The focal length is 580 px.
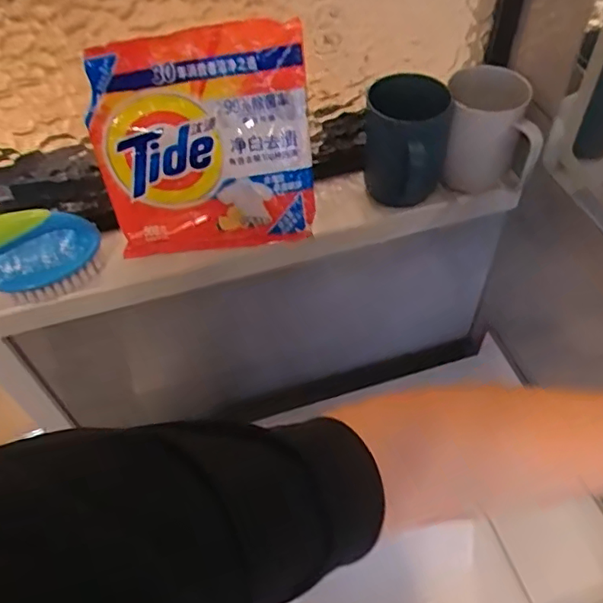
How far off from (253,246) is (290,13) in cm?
21.4

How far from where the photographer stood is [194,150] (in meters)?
0.518

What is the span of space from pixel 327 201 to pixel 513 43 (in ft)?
0.787

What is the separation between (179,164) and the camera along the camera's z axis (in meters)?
0.524

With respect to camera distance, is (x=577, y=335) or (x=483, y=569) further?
(x=577, y=335)

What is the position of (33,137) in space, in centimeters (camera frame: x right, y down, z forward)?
(-22.5, -13.8, 48.5)

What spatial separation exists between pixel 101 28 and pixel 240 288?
28.6cm

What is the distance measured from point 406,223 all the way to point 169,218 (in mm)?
246

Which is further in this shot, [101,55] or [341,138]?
[341,138]

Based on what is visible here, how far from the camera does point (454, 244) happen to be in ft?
2.338

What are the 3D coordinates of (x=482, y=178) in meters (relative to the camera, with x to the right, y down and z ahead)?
(0.186, -0.127, 0.595)

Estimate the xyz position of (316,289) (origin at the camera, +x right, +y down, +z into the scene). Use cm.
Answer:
(1.7, -1.4, 67.0)

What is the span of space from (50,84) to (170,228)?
161 mm

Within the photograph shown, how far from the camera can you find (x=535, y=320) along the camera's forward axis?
2.612 ft

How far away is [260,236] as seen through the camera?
57.6 cm

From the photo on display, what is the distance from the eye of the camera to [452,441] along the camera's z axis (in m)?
0.362

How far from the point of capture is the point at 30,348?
58.4 cm

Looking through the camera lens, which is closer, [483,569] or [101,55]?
[101,55]

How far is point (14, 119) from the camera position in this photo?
18.59 inches

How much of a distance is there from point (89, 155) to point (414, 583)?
0.623 meters

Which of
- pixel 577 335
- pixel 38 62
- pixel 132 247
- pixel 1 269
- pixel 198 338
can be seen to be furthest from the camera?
pixel 577 335

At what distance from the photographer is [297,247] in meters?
0.589

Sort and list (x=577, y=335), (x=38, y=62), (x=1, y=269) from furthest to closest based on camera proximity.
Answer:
(x=577, y=335) → (x=1, y=269) → (x=38, y=62)
